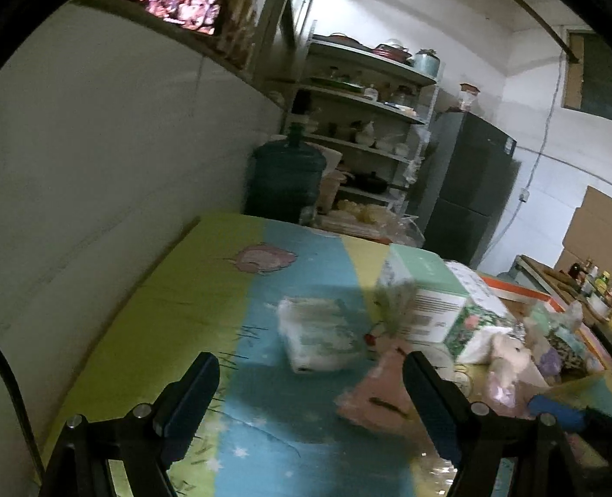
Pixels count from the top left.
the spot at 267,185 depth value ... 92.6 cm
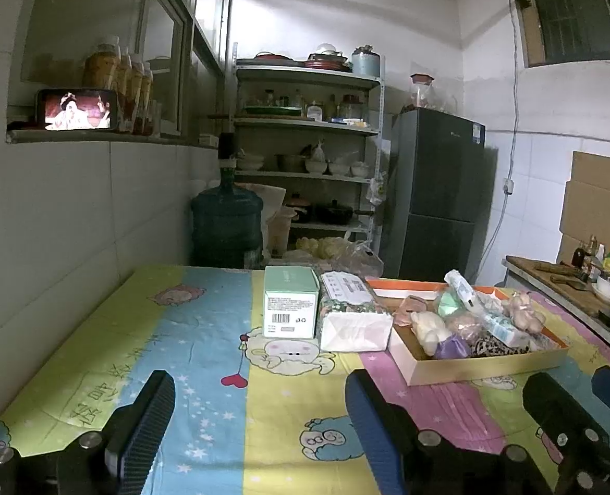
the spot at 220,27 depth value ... 197.2 cm
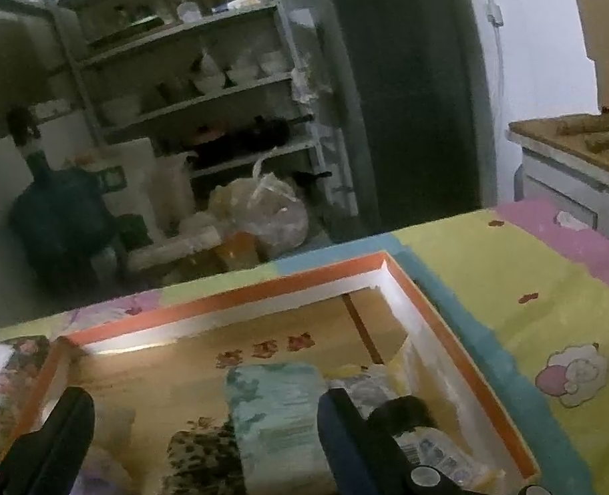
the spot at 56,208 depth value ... 86.2 cm
